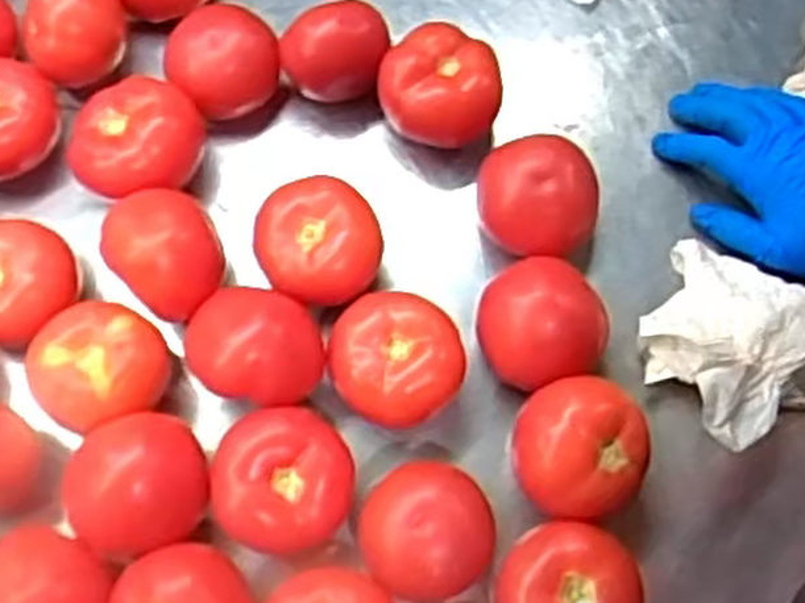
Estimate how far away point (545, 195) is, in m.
0.648
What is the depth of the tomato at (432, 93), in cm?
69.9
